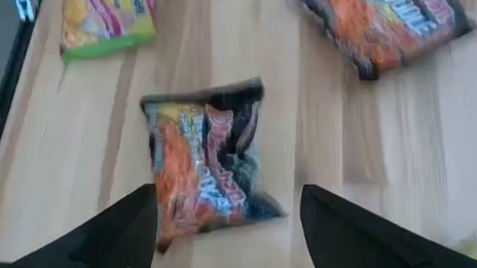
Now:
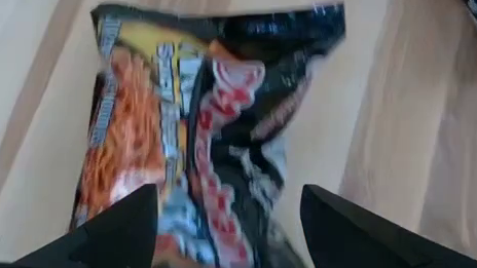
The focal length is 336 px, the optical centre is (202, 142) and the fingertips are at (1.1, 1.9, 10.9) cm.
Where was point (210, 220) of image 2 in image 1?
[223, 185]
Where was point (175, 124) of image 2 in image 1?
[197, 149]
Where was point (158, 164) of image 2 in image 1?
[193, 170]
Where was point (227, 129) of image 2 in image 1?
[223, 145]
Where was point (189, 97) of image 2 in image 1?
[201, 134]
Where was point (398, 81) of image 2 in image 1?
[313, 100]
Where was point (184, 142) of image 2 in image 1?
[203, 155]
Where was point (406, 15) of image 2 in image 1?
[310, 62]
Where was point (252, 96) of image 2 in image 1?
[230, 126]
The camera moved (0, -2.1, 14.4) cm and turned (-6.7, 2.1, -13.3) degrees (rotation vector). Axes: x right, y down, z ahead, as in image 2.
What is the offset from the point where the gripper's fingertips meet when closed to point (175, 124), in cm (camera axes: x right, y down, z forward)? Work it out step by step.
Same point in image 1: (197, 149)
Lens distortion: small, but the parallax is too slight for a reliable depth
Depth by eye ≈ 14.8 cm
Right of the camera = (x − centre x) × depth ÷ focal length = (175 − 202) × 14.8 ÷ 336 = -1.2 cm
Down from the camera = (y − centre y) × depth ÷ focal length = (124 − 142) × 14.8 ÷ 336 = -0.8 cm
From the fingertips = (right, down, depth) − fingertips = (-1.2, -0.8, 14.8) − (1.1, 1.9, 10.9) = (-2.3, -2.7, 3.9) cm
Would the fingertips close on that exact spot? no
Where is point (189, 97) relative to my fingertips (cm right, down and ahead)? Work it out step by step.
Same point in image 1: (201, 134)
Lens distortion: small
Corrected for the turn = (201, 134) rotated by (6.7, -2.1, 13.3) degrees = (195, 93)
Shift in x = 195 − 189 = 6 px, too small to triangulate
Depth by eye ≈ 14.9 cm
Right of the camera = (x − centre x) × depth ÷ focal length = (189 − 202) × 14.9 ÷ 336 = -0.6 cm
Down from the camera = (y − centre y) × depth ÷ focal length = (97 − 142) × 14.9 ÷ 336 = -2.0 cm
From the fingertips = (right, down, depth) − fingertips = (-0.6, -2.0, 14.9) − (1.1, 1.9, 10.9) = (-1.7, -3.9, 4.0) cm
Would the fingertips close on that exact spot? no
